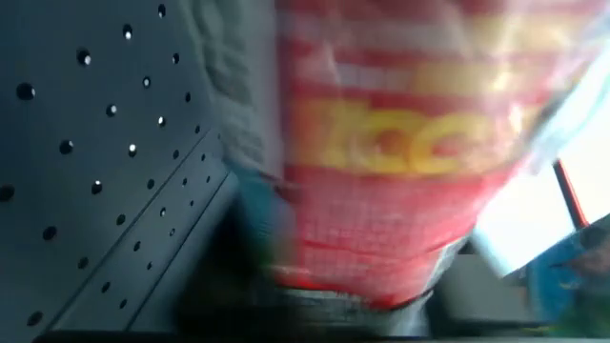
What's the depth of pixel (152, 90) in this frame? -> 16.0 centimetres
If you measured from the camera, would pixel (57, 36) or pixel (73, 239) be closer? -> pixel (57, 36)
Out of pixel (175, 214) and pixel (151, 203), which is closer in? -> pixel (151, 203)
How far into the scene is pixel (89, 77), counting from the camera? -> 12.2 centimetres
